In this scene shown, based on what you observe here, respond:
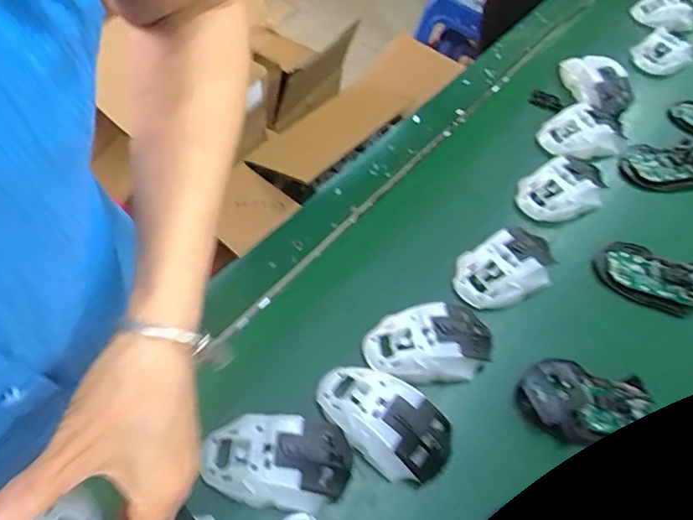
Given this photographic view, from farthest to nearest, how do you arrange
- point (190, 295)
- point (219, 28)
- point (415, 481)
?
point (415, 481), point (219, 28), point (190, 295)

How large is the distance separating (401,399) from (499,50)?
54.7 cm

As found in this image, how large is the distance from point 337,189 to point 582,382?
305 mm

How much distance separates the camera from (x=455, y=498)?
0.460 m

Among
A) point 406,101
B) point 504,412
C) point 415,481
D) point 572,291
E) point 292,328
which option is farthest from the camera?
point 406,101

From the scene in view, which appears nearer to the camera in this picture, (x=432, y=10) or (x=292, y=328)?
(x=292, y=328)

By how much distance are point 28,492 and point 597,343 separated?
475 millimetres

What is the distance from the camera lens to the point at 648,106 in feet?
2.431

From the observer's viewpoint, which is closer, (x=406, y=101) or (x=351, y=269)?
(x=351, y=269)

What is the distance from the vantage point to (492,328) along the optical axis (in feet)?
1.640

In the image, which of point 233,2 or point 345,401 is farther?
point 345,401

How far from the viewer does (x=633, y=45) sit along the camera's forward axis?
788 millimetres

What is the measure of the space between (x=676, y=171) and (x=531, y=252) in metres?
0.265

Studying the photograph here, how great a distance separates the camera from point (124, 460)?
0.231 meters

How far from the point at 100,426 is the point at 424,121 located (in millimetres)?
532

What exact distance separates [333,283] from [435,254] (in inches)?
6.64

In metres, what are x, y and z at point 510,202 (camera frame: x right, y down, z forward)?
(0.185, -0.065, 0.608)

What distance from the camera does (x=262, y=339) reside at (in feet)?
2.623

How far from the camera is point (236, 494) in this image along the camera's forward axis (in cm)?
39.3

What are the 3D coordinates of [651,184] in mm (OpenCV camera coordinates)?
(359, -88, 645)

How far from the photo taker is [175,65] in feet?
0.934

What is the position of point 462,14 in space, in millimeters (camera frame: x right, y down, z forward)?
(285, -604, 1321)

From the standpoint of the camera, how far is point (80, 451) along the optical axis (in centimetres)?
22.5
